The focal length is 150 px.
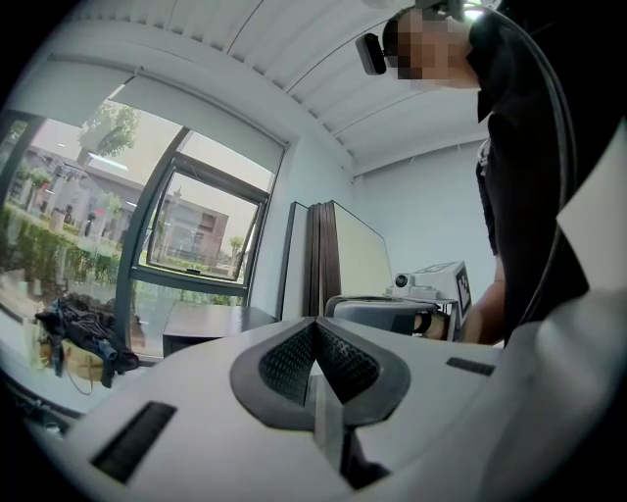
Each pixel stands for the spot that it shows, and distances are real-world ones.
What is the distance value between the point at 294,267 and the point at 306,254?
0.418ft

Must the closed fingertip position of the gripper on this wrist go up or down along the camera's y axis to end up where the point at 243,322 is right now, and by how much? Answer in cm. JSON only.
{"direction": "down", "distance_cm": 19.4}

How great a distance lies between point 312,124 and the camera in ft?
4.448

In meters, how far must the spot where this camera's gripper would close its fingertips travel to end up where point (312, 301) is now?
0.836

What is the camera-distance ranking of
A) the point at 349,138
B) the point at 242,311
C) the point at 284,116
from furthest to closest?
1. the point at 349,138
2. the point at 284,116
3. the point at 242,311

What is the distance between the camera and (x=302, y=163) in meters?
1.307

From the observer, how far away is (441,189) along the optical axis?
1187 millimetres

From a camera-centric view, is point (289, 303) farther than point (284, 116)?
No

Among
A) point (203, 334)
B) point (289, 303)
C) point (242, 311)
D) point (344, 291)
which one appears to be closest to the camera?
point (203, 334)

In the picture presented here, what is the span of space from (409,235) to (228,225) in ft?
5.644

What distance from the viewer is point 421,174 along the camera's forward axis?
135.9 cm

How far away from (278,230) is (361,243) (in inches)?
24.71

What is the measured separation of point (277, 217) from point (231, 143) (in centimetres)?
79.6

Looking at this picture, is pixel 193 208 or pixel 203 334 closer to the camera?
pixel 203 334

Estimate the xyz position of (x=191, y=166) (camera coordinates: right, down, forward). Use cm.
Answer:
(-94.5, -63.0, 85.1)

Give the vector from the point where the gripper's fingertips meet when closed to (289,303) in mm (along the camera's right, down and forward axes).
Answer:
(-174, 311, 820)

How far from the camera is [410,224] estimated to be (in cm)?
137.1

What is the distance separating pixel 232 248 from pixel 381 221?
5.203ft

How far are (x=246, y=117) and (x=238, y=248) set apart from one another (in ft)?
4.184

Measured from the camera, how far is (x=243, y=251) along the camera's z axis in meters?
1.263

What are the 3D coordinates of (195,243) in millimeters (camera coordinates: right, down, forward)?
(-940, -36, 981)

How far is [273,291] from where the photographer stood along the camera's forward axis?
3.171 feet

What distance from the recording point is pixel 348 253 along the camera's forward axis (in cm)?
93.3

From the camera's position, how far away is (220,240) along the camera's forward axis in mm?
1125

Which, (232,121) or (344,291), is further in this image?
(232,121)

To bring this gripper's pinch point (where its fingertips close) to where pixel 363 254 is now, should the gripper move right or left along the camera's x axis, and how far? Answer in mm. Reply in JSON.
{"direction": "right", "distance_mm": 363}

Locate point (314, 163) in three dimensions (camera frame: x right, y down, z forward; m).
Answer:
(0.002, -0.901, 1.440)
